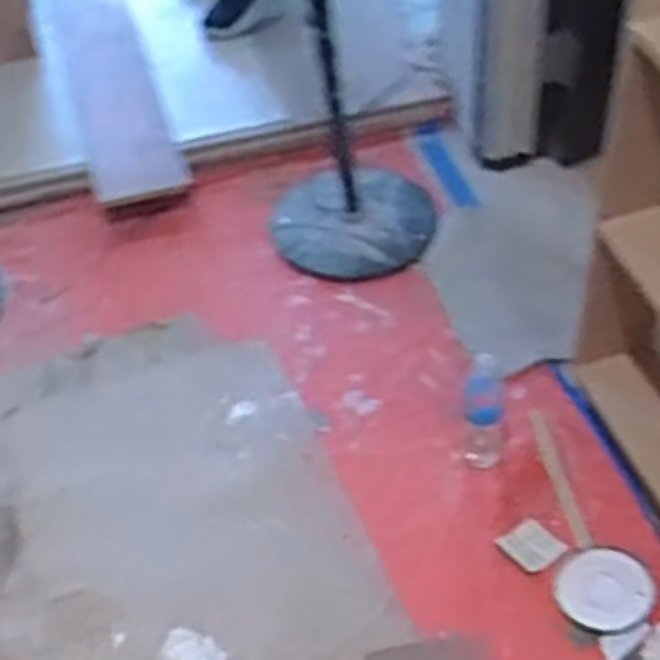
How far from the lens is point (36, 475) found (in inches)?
75.22

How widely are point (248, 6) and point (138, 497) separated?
1.389m

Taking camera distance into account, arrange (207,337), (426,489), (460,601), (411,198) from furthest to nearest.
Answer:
(411,198)
(207,337)
(426,489)
(460,601)

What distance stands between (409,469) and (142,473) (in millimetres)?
503

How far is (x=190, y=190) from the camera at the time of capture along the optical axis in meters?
2.512

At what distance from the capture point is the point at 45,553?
183.4cm

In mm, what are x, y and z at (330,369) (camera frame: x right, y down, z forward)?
(2, 83, 2153)

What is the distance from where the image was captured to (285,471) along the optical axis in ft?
6.581

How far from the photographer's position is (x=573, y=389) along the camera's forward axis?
202.4 cm

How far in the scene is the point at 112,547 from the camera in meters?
1.893

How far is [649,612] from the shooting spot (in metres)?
1.675

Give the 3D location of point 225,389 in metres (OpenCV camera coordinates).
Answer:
(-0.203, 0.121, 2.082)

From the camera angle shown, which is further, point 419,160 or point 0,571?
point 419,160

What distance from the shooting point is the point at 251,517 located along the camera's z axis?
1.970m

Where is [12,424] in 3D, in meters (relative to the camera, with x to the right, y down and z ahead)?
(-0.636, 0.197, 2.149)

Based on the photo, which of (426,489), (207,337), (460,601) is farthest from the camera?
(207,337)

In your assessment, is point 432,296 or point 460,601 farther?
point 432,296

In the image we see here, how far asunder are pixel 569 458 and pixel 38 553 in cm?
98.9

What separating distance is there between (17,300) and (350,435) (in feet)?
2.733

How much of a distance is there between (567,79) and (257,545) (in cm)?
144.9

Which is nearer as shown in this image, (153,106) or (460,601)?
(460,601)

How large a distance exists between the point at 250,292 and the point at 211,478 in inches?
21.78

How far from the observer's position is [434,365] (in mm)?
2175
